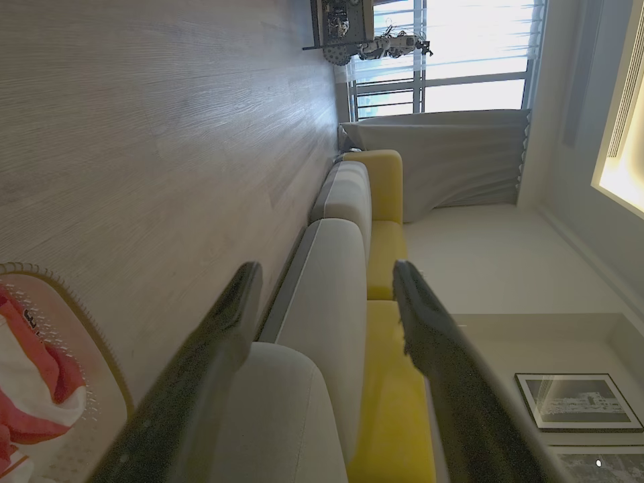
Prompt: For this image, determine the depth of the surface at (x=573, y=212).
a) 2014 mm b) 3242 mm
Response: b

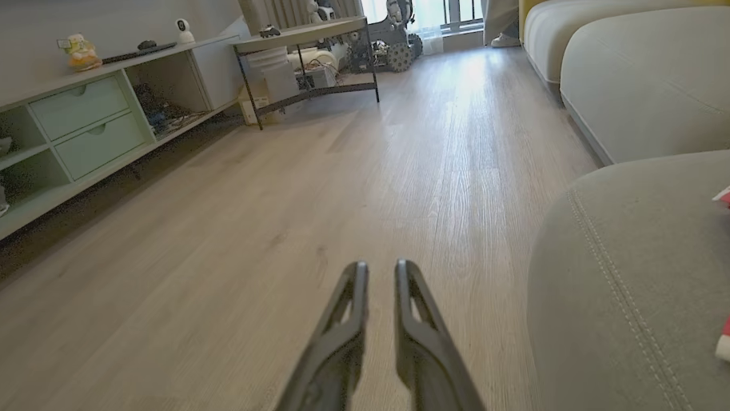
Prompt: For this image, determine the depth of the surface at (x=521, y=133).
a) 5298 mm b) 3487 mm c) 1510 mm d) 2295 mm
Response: c

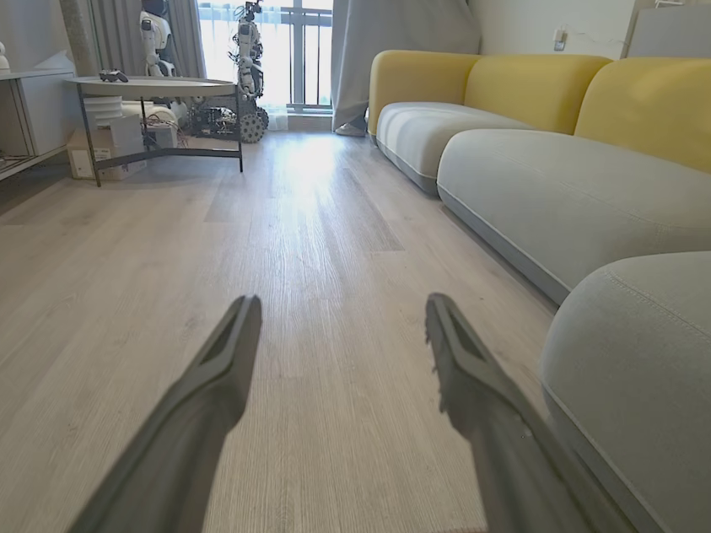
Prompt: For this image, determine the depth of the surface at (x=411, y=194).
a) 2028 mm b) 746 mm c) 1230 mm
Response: a

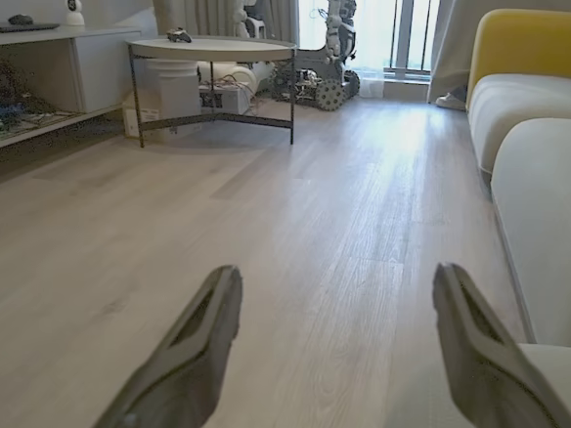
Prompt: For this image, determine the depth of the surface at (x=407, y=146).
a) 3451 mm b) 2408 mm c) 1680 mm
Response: b

